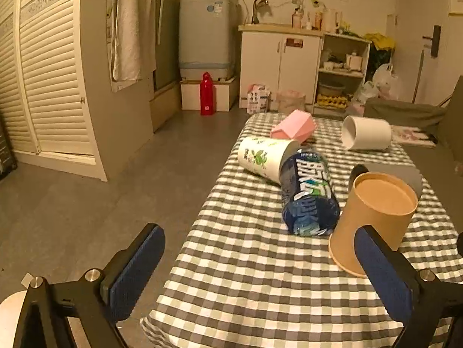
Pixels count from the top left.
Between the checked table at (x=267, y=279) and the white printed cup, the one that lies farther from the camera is the white printed cup.
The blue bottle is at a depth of 9 in.
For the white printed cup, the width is 2 in.
